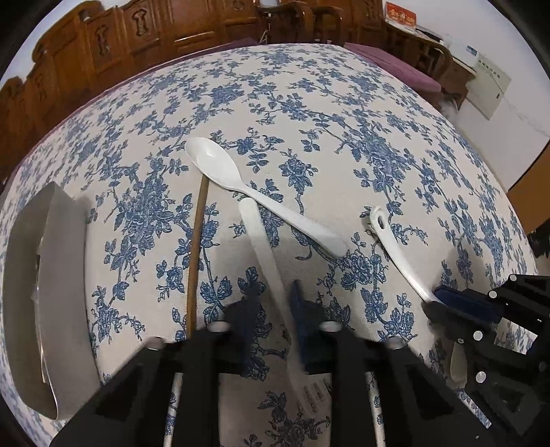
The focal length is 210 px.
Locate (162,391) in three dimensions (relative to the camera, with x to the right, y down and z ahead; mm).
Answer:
(-36, 50, 46)

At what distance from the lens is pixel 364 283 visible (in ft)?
0.432

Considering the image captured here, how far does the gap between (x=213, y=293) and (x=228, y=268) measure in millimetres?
20

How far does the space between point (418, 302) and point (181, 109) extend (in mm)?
332

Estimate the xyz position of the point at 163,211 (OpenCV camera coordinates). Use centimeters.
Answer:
(-9.1, -1.8, 15.6)

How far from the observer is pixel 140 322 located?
0.118 meters

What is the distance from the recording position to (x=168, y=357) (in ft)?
0.200

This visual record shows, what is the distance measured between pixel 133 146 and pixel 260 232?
199mm

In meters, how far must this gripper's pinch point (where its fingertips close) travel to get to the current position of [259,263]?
0.020

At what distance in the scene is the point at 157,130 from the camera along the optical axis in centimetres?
20.9

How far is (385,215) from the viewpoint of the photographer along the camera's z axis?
0.505 feet

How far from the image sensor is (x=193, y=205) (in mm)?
158

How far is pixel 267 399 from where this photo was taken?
0.327ft

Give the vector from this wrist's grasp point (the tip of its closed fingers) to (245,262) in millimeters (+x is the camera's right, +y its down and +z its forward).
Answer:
(-19, -16, 8)

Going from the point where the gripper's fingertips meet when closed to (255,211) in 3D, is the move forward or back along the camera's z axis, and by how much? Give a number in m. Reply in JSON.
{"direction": "forward", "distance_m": 0.019}

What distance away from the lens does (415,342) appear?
0.363 feet

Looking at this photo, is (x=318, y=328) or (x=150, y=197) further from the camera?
(x=150, y=197)

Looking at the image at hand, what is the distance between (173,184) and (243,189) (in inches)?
2.66

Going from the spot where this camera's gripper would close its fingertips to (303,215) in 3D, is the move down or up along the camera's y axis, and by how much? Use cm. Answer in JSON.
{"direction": "up", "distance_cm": 4.8}

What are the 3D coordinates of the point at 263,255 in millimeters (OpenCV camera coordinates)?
(-8, 14, 140)

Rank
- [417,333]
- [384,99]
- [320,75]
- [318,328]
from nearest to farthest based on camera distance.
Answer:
[318,328]
[417,333]
[384,99]
[320,75]

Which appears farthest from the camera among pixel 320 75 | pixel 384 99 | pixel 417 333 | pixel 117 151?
pixel 320 75

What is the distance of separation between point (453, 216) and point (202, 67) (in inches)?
18.67

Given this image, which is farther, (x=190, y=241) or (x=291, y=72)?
(x=291, y=72)

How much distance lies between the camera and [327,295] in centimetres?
12.9

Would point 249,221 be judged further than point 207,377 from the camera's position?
Yes

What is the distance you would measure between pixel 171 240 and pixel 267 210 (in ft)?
0.250
